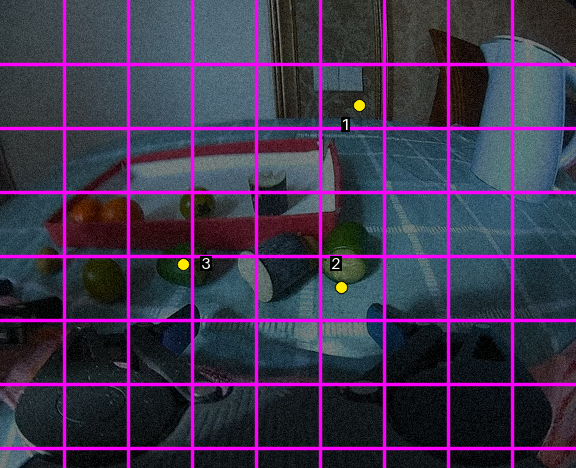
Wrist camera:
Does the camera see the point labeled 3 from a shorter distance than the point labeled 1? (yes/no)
Yes.
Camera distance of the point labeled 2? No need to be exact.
Around 180 mm.
